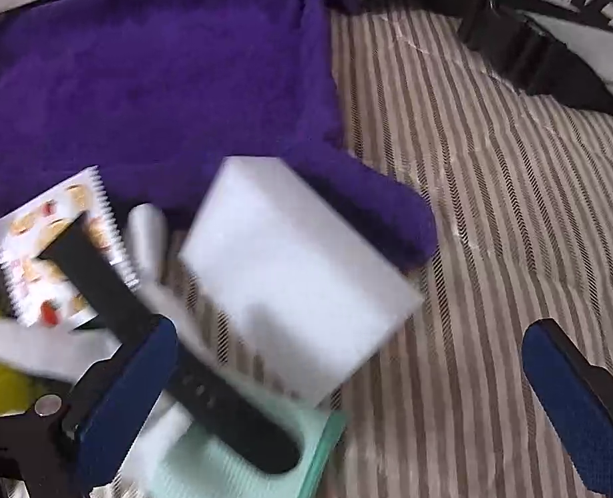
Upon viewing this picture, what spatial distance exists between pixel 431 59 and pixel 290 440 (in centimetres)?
24.2

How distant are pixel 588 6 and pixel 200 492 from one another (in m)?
0.325

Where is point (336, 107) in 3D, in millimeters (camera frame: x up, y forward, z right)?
(66, 184, 14)

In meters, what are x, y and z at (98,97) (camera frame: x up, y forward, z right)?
(0.100, 0.245, -0.147)

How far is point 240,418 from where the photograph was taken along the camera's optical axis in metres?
0.140

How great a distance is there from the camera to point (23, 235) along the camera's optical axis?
6.28 inches

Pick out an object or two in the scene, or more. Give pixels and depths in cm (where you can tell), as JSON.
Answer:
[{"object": "white glove", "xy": [54, 342], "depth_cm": 14.2}, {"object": "black strap", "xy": [181, 362]}, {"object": "white sponge block", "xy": [301, 276], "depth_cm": 12.8}]

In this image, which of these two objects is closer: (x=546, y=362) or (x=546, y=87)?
(x=546, y=362)

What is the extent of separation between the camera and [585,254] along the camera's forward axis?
0.174 metres

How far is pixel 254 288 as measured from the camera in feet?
0.458

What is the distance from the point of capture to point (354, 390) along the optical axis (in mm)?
158

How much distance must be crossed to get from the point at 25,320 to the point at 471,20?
0.317 meters

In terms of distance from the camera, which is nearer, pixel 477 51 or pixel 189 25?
pixel 477 51

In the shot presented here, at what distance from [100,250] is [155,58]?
0.169m

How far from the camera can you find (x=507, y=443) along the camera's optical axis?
0.141 m

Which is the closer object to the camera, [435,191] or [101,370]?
[101,370]

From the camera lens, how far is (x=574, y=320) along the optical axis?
0.524 ft

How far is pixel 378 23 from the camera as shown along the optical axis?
0.268 m
